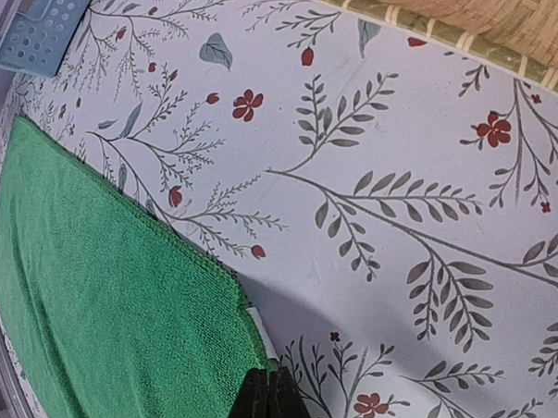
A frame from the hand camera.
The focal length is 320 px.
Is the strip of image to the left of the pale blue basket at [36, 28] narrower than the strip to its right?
Yes

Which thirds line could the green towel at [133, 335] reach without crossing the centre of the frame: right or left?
Left

